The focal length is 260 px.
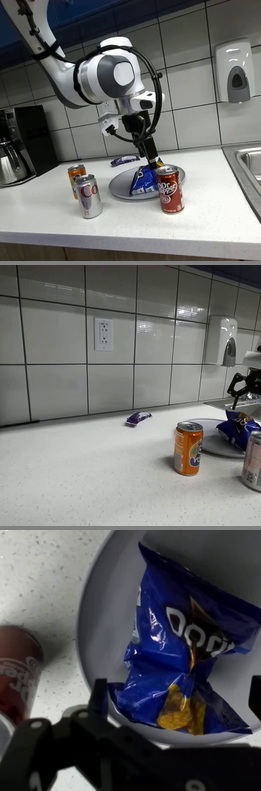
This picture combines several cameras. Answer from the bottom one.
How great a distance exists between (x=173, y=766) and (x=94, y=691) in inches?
2.79

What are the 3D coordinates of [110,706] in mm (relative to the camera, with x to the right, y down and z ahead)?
(-20, 44, 255)

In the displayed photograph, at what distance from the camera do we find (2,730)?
140mm

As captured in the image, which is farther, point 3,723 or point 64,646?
point 64,646

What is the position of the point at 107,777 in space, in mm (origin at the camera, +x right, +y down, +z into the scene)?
(-9, 43, 98)

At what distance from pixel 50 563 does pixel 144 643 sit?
0.310 ft

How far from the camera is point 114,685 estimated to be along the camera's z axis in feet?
0.718

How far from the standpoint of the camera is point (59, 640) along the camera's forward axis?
0.759ft

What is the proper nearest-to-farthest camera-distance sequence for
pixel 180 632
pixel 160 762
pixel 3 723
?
pixel 160 762, pixel 3 723, pixel 180 632

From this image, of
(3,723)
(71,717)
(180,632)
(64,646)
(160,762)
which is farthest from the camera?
(64,646)

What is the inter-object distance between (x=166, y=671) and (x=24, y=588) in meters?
0.128

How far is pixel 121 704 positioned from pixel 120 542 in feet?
0.409

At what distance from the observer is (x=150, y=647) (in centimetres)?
20.0

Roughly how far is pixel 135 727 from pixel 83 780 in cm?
10.5

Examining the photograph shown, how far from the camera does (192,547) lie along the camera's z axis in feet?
0.694

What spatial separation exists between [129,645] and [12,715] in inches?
4.35

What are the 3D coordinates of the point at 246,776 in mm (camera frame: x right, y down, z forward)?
(35, 35, 80)

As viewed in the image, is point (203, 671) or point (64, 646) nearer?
point (203, 671)

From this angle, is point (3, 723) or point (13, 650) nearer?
point (3, 723)

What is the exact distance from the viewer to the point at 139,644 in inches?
8.24

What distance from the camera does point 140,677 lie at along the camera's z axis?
20.5 cm

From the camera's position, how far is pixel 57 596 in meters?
0.214

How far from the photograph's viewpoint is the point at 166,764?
78 mm
